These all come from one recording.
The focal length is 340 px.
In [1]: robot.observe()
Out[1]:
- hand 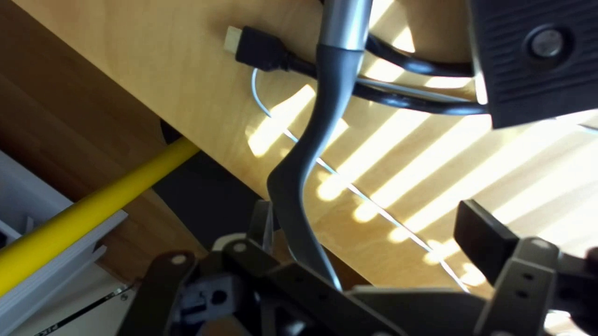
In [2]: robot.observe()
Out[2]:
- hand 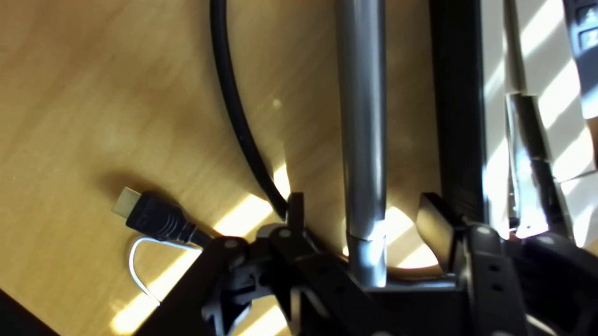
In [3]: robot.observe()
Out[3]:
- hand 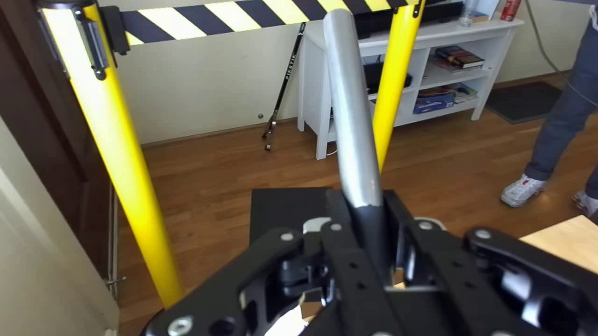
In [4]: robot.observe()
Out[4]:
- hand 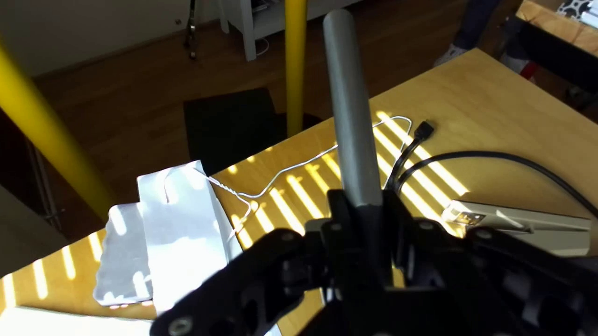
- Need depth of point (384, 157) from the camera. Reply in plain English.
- Close to 453 millimeters.
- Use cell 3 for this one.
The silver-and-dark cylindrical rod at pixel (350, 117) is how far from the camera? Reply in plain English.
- The silver-and-dark cylindrical rod at pixel (350, 117) sits about 163 millimeters away.
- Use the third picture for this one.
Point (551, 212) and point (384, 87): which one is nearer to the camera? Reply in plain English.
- Pretty sure it's point (384, 87).
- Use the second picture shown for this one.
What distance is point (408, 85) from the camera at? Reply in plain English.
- Looks like 171 millimeters.
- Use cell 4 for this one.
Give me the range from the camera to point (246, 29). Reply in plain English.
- 1630 millimeters.
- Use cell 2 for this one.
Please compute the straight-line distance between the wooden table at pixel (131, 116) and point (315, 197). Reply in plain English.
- Just about 102 millimeters.
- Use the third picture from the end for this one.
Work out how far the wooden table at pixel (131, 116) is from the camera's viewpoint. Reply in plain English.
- It's about 172 millimeters away.
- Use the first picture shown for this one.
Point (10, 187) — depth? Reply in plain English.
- That's 1346 millimeters.
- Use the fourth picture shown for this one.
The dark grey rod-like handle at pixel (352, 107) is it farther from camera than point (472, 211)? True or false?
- False
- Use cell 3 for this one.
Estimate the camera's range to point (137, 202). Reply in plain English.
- That's 635 millimeters.
